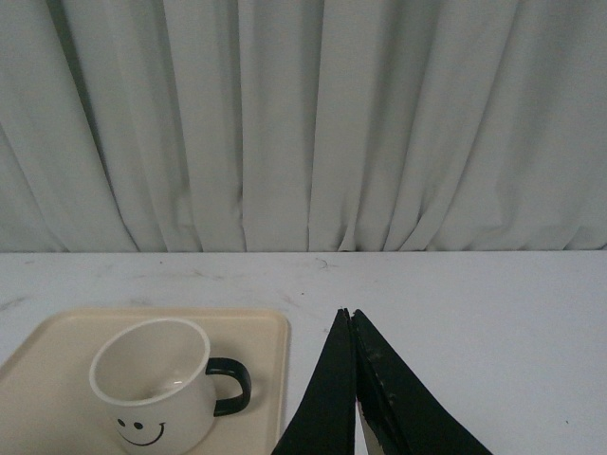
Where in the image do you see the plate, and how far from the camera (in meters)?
(257, 333), 0.468 meters

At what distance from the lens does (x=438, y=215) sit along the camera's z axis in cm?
57.4

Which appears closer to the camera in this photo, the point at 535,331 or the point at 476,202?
the point at 535,331

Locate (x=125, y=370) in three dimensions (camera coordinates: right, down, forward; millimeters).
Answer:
(-163, 126, 342)

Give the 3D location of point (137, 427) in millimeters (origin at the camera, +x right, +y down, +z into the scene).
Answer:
(-130, 151, 291)

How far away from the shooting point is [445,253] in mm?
630

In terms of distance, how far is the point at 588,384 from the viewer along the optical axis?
0.405 metres

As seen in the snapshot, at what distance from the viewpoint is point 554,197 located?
0.562 metres

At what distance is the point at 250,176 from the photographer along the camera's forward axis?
20.86 inches

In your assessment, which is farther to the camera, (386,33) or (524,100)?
(524,100)

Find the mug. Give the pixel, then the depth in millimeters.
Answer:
(152, 383), 375 millimeters

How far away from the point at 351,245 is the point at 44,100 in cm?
46.9

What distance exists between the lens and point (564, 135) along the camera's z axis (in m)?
0.502

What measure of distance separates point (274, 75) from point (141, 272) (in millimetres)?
356

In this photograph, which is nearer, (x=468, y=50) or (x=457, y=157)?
(x=468, y=50)

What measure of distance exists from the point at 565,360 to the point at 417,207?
26.6cm

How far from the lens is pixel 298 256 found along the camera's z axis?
2.033ft

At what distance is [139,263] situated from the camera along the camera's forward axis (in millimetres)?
606

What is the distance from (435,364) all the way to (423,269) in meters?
0.188
